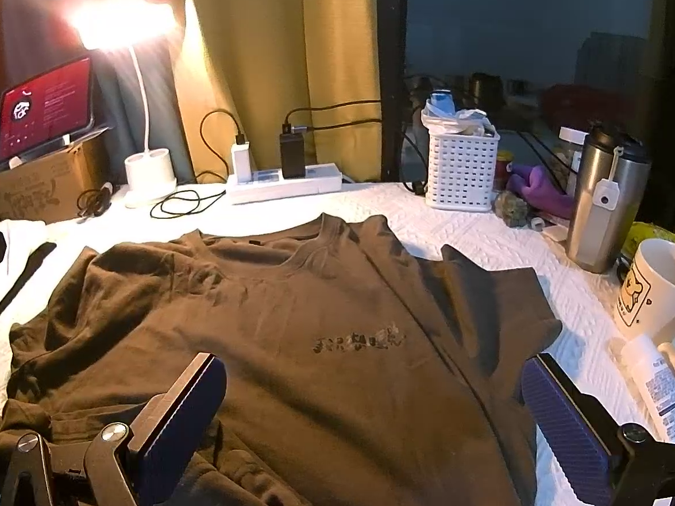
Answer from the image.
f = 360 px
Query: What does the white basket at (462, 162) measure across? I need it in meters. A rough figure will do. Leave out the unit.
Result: 0.09
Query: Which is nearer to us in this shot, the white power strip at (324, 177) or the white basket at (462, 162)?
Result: white basket
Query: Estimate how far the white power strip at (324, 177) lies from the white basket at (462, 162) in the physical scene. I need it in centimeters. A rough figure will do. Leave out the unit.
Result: 21
